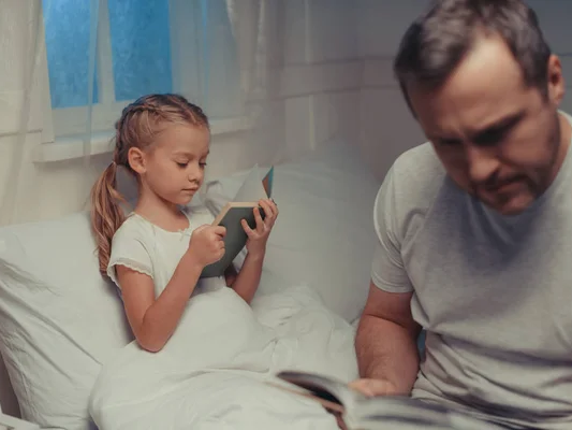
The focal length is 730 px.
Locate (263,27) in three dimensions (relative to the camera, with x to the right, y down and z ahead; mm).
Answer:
(-56, -462, 1796)

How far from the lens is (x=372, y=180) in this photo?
1.96 metres

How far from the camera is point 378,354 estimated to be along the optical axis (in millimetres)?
1138

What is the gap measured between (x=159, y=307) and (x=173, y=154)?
28 centimetres

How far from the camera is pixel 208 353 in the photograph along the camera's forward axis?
3.71ft

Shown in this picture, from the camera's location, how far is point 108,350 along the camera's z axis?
1.16m

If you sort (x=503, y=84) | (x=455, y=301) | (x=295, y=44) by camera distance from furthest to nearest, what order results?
1. (x=295, y=44)
2. (x=455, y=301)
3. (x=503, y=84)

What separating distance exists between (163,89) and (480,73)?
0.92 metres

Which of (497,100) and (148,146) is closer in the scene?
(497,100)

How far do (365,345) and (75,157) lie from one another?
62 cm

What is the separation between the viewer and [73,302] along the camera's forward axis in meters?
1.17

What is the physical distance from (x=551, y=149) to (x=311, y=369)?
0.56 metres

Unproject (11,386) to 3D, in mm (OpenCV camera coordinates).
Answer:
(-481, 300, 1273)

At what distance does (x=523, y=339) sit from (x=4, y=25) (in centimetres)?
93

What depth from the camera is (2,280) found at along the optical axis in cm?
113

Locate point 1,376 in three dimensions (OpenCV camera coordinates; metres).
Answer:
(-0.49, 0.28, 1.25)

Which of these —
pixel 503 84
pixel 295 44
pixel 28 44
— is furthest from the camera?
pixel 295 44

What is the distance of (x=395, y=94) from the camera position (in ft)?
7.47

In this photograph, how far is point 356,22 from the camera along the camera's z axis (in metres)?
2.29

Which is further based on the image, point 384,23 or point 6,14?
point 384,23

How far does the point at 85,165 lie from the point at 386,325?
625 millimetres

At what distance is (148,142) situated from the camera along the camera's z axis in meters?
1.25

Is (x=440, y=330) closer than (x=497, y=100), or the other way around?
(x=497, y=100)
